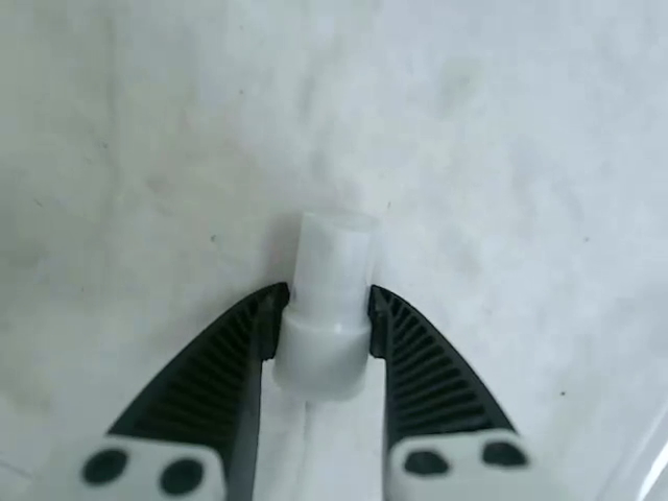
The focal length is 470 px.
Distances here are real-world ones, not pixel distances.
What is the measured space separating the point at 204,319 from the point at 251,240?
0.03m

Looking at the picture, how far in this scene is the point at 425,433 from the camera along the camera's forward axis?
86mm

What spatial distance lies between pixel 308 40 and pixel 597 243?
10.1cm

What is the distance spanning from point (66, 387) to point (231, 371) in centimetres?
7.0

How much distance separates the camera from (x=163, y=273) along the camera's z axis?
13.3 cm

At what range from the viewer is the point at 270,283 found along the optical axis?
13.5 centimetres

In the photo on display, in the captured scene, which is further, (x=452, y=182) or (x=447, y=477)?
(x=452, y=182)

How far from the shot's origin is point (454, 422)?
8.9 cm

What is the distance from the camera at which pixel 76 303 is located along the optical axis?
134 mm

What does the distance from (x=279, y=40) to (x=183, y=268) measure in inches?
2.63

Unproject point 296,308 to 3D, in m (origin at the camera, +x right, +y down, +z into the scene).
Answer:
(-0.012, 0.015, 0.124)

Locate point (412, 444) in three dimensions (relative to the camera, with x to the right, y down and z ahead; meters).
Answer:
(0.012, 0.032, 0.079)

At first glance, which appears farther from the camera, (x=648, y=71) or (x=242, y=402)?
(x=648, y=71)

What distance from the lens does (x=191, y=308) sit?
5.36 inches

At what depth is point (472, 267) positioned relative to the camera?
5.49 inches

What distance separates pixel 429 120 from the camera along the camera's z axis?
0.418 ft

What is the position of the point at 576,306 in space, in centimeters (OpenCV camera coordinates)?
(7.2, 1.7, 14.5)

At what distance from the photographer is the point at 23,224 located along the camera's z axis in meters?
0.13

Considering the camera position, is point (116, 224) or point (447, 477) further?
point (116, 224)

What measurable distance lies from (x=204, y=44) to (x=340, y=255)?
0.209 feet

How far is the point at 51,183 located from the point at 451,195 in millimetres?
109
